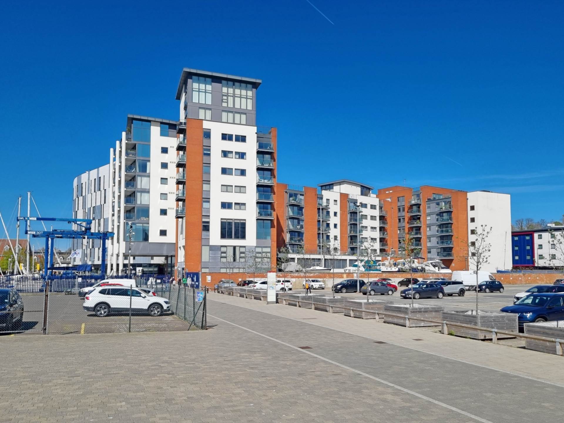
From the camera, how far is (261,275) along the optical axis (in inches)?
2653

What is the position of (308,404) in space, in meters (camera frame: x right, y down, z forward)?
(0.48, 3.45, 8.88)

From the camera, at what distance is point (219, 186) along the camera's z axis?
7262cm

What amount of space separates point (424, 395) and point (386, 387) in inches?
33.7

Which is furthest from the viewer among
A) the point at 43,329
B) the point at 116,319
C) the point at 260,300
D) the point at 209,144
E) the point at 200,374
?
the point at 209,144

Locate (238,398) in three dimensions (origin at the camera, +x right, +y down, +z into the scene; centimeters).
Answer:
(-81, 346, 916)

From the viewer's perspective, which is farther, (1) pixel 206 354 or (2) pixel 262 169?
(2) pixel 262 169

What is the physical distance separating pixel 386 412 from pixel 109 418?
4.55 meters

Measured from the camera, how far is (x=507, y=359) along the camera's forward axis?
13750 mm

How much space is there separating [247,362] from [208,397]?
3.72m

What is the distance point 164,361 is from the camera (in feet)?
42.0

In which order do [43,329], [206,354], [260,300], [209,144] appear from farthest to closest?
[209,144], [260,300], [43,329], [206,354]

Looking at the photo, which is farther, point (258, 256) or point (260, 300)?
point (258, 256)

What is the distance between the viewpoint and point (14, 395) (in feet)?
30.3

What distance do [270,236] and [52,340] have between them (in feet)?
194

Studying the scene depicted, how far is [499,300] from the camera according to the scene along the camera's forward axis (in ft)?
135

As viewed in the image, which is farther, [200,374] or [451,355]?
[451,355]

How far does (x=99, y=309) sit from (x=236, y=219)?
47403 millimetres

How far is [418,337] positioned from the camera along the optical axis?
18.2m

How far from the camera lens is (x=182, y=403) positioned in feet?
28.8

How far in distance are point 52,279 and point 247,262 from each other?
2889cm

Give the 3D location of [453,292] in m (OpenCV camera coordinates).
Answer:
(17.00, 8.00, 48.94)

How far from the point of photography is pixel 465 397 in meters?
9.46
